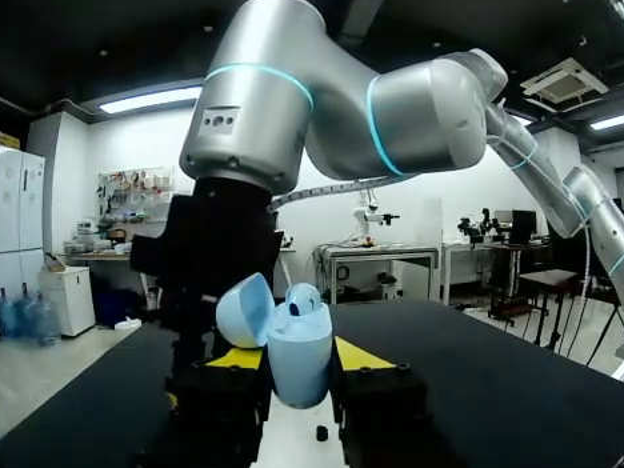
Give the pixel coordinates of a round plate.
I'd need a view that shows the round plate, and this one doesn't.
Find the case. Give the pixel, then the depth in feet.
(296,355), 0.3 feet
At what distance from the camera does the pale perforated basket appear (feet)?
The camera can't see the pale perforated basket from here.
